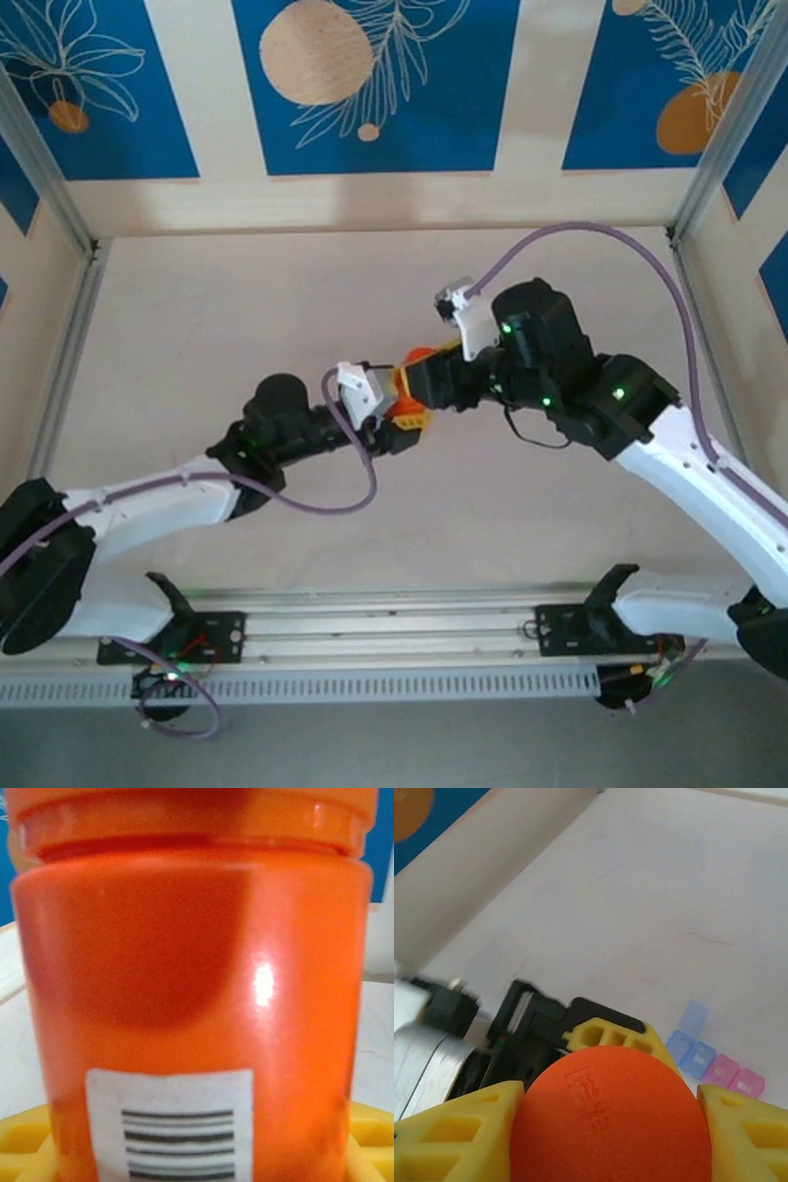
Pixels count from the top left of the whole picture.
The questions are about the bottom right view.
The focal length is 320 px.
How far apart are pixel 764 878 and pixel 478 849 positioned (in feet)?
1.846

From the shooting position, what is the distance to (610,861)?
0.617 meters

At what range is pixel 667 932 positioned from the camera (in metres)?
0.492

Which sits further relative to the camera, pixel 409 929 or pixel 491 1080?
pixel 409 929

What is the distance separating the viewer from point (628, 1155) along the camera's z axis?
71mm

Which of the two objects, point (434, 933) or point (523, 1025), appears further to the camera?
point (434, 933)

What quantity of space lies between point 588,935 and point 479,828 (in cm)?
35.4

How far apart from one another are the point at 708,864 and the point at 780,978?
0.236m

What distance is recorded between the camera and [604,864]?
0.618 metres

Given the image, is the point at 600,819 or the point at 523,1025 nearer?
the point at 523,1025

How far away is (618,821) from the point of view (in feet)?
2.189

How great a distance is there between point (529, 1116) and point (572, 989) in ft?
1.413

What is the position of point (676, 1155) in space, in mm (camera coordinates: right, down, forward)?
(19, 38, 70)

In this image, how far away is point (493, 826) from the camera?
0.692 meters

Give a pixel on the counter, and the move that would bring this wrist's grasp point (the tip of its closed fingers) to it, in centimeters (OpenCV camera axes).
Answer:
[716, 911], offset (18.4, -14.5, 38.5)

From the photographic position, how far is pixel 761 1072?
35.5 centimetres

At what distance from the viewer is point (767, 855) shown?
0.492 metres

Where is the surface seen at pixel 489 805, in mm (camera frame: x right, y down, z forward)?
(-207, -367, 666)
